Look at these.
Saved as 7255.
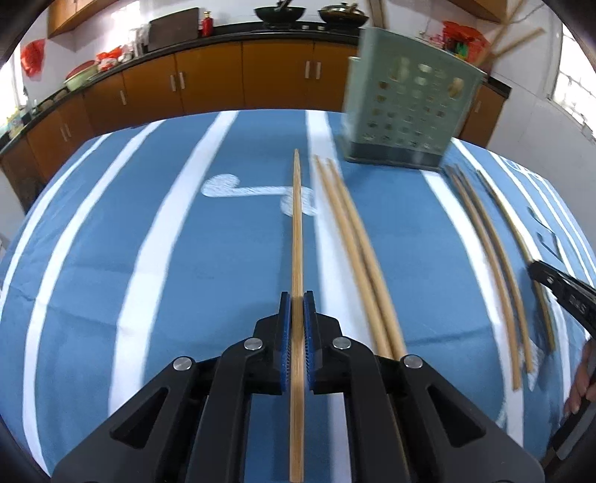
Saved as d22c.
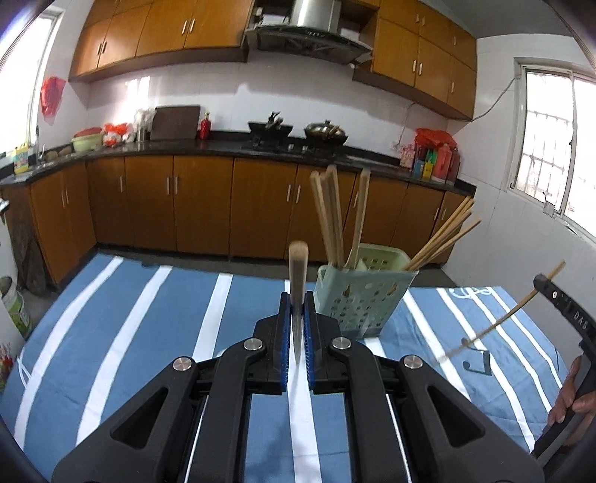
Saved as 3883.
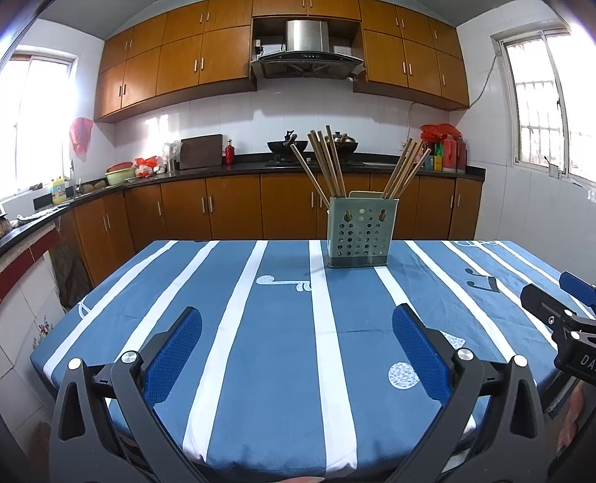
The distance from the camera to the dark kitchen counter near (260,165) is 157 centimeters.
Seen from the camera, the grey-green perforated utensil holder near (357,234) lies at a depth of 43 centimeters.
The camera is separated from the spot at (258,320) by 31 centimeters.
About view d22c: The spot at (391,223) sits 158 centimeters from the camera.
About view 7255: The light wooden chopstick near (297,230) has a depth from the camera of 16 centimeters.
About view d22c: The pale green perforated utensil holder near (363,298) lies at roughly 30 centimeters from the camera.
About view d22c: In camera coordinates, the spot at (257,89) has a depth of 151 centimeters.
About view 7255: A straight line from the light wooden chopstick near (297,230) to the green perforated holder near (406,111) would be 16 centimeters long.
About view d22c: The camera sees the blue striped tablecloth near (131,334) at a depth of 26 centimeters.
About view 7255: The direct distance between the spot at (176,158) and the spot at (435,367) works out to 30 centimeters.
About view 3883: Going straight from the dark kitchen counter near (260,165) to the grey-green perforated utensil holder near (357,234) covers 131 centimeters.
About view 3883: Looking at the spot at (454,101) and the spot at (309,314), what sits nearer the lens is the spot at (309,314).
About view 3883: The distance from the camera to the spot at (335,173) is 37 centimeters.
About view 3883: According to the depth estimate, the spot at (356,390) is 20 centimeters from the camera.
